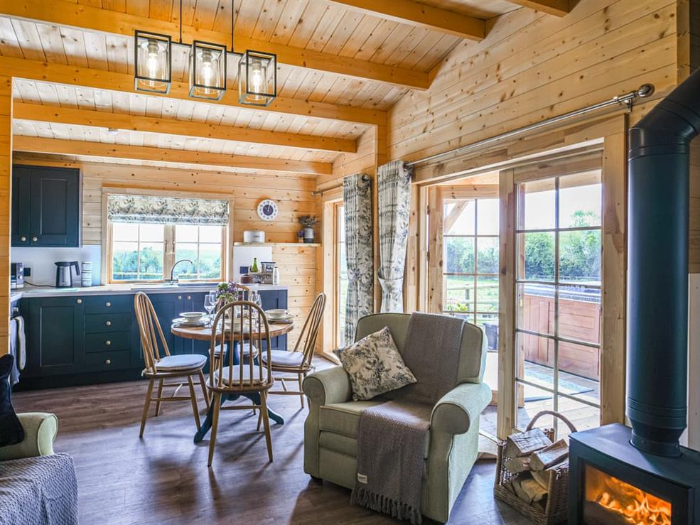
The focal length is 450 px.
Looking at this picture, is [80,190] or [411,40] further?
[80,190]

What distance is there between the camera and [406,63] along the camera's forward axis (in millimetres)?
3631

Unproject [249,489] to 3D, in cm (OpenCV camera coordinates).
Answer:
(-58, 131, 259)

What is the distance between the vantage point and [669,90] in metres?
2.04

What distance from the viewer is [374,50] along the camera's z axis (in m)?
3.42

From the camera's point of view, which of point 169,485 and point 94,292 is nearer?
point 169,485

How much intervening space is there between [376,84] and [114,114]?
238 centimetres

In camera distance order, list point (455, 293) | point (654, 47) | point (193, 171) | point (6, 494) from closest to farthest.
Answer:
point (6, 494)
point (654, 47)
point (455, 293)
point (193, 171)

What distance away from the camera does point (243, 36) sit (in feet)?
10.3

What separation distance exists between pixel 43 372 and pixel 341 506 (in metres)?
3.59

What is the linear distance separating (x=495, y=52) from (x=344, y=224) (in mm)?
2956

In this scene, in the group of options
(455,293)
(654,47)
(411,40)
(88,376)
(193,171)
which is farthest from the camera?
(193,171)

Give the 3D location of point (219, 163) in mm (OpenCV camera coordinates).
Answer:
(-1522, -1164, 5257)

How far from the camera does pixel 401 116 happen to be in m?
4.18

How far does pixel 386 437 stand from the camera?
93.3 inches

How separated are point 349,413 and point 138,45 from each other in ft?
7.16

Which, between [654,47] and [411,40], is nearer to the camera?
[654,47]

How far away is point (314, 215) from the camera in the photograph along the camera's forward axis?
6300mm

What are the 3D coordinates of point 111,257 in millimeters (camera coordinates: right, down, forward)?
(-2867, -60, 5392)

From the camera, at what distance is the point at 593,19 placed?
239 centimetres

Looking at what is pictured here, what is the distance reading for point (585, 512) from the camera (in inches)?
78.9

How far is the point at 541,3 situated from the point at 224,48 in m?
1.70

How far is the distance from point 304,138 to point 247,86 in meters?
2.46
